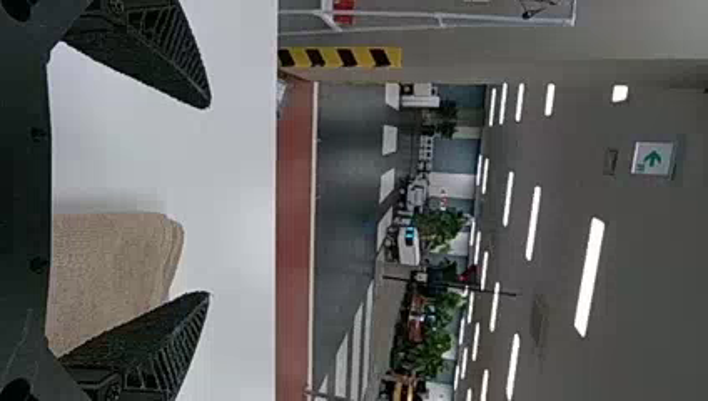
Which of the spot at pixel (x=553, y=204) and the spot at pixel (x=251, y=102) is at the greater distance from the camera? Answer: It would be the spot at pixel (x=553, y=204).
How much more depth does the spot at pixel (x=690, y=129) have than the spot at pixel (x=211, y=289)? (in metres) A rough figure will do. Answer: The spot at pixel (x=690, y=129) is 2.0 metres farther back.
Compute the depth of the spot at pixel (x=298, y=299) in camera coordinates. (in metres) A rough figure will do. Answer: 3.2 metres.
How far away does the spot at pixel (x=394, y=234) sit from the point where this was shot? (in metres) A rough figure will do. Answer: Roughly 8.0 metres.
